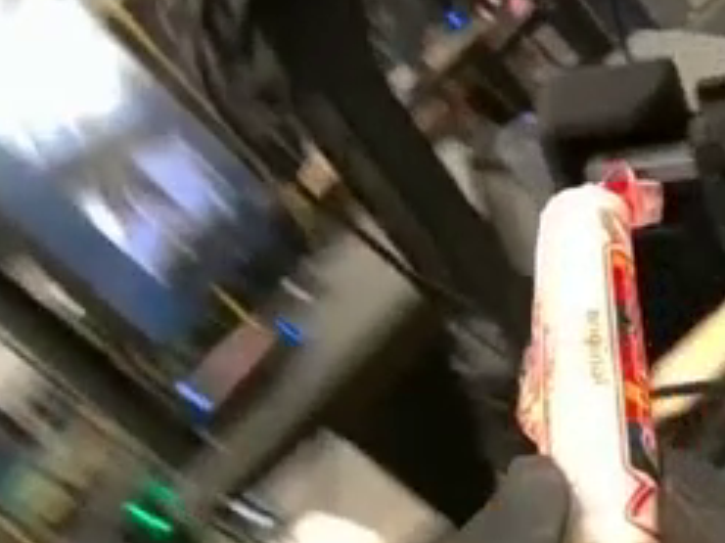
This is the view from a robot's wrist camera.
<question>What depth would a depth sensor at the camera report for the thin pink-white candy stick near x=597, y=383? Measure in inches.</question>
<answer>around 4.2 in</answer>
<question>depth of pixel x=412, y=306
Measure in inches.</question>
<answer>around 38.3 in</answer>
<question>I want the one farther from the camera, pixel x=274, y=206 or pixel x=22, y=456.</question>
<answer>pixel x=22, y=456</answer>
<question>is pixel x=388, y=233 further away than 8.9 in from cam</question>
<answer>yes</answer>
<question>What's the distance to pixel x=218, y=512 from the camera position? Measure in inches.</question>
<answer>around 41.5 in</answer>
